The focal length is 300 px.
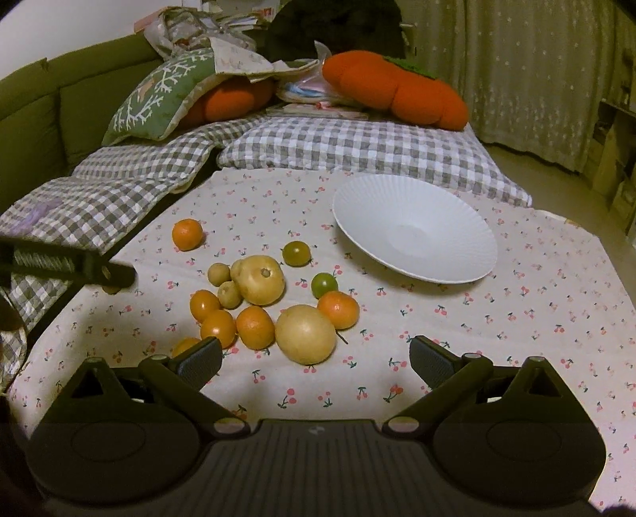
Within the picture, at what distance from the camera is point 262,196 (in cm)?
46.4

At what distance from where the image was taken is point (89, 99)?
60.2 cm

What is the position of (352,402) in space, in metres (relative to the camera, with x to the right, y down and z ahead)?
(0.029, 0.103, 0.214)

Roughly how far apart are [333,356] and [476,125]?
6.916ft

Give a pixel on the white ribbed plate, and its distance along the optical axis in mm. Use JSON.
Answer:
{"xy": [415, 235], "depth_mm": 366}

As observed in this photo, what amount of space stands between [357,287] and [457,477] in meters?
0.269

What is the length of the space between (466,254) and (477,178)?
0.216 m

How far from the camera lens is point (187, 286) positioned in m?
0.317

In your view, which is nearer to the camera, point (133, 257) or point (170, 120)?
point (133, 257)

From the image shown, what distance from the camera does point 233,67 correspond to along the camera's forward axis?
56.6 centimetres

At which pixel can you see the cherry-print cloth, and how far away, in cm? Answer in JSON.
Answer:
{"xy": [516, 318], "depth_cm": 26.4}

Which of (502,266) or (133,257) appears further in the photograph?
(133,257)

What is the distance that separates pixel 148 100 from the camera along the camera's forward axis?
1.667 feet

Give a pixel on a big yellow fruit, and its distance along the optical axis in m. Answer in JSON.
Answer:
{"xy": [305, 334], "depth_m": 0.222}

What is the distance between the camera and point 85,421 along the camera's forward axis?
0.045 metres

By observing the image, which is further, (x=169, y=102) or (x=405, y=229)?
(x=169, y=102)

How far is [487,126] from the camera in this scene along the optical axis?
162.2 centimetres

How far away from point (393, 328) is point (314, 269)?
11.2 cm

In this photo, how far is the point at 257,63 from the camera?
1.962 ft

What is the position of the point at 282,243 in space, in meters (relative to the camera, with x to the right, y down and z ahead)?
(-0.041, -0.034, 0.368)

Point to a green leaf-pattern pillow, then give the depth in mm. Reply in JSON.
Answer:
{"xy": [158, 99], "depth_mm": 502}
